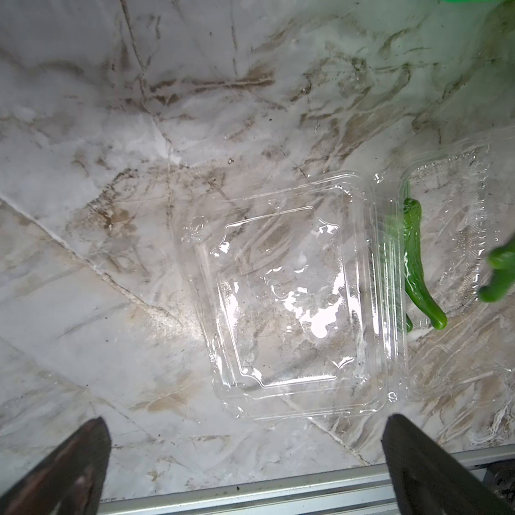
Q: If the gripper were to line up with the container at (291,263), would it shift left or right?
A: Confirmed: right.
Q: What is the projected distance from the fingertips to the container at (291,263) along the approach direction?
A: 140 millimetres more.
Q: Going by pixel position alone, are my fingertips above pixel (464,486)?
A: Yes.
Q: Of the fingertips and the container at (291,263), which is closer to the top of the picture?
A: The container at (291,263) is closer to the top edge than the fingertips.
